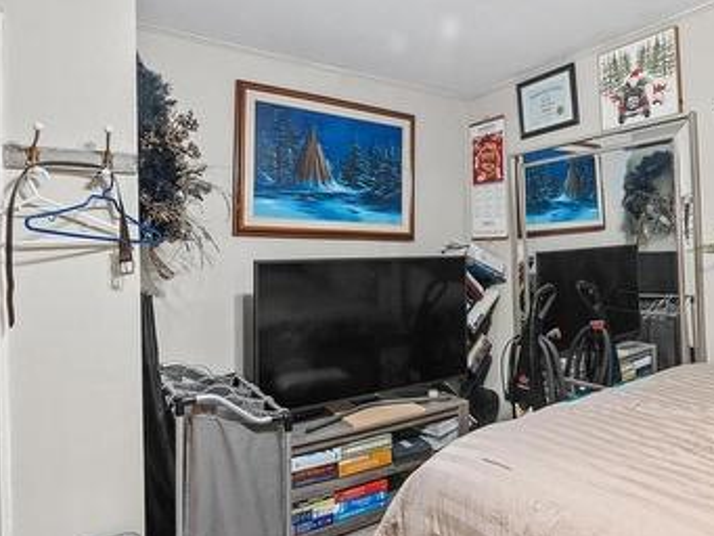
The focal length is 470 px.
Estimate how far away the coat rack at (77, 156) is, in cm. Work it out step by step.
Edges: (1, 155), (137, 161)
Physical span: about 39.2 cm
Apparent span = sqrt((137 - 1)^2 + (161 - 155)^2) = 136 px
Depth = focal length * physical span / apparent span = 470 * 39.2 / 136 = 135.5 cm
